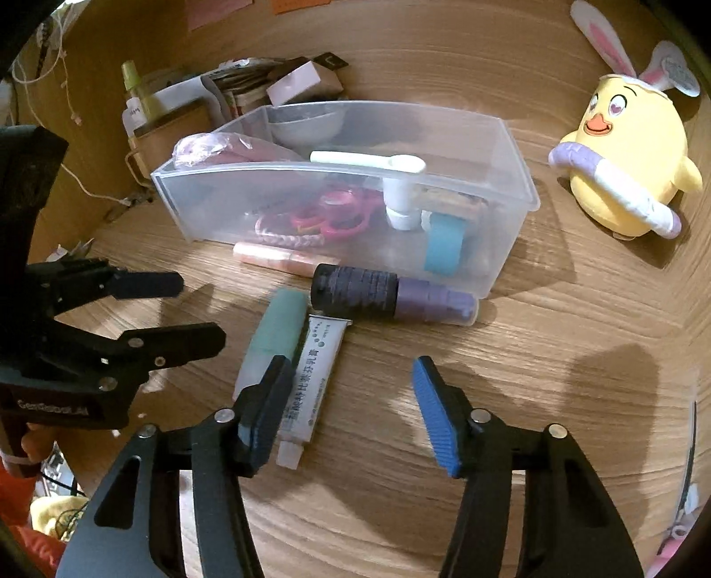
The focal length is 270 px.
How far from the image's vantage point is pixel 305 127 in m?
0.257

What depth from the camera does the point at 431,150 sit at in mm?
231

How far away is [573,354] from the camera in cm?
12.1

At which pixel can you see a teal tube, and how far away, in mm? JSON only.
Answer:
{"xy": [276, 338], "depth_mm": 137}

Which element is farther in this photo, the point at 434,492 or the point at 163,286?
the point at 163,286

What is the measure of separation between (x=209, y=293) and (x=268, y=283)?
47 millimetres

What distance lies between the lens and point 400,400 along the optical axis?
0.401 ft

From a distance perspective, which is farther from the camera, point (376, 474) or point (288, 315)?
point (288, 315)

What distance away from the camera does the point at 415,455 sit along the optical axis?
10.5cm

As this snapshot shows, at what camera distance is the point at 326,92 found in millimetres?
273

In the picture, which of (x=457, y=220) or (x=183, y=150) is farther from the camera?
(x=183, y=150)

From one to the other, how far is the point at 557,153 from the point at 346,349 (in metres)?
0.268

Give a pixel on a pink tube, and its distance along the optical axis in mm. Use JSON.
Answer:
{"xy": [285, 260], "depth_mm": 173}

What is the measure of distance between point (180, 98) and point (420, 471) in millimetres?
418

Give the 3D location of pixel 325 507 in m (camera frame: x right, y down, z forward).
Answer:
(-0.011, 0.092, 0.092)

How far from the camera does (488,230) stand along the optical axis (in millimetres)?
115

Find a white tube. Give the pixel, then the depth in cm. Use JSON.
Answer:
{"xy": [311, 378], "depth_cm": 12.5}

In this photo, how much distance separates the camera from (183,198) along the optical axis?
0.173 m

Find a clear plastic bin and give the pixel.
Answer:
(502, 187)

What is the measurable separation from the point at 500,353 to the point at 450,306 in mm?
40

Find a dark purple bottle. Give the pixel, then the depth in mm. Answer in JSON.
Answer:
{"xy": [391, 294], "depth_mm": 135}

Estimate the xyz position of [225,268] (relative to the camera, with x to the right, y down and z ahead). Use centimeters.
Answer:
(-9.4, -2.0, 19.2)

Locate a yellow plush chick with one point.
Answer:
(622, 156)
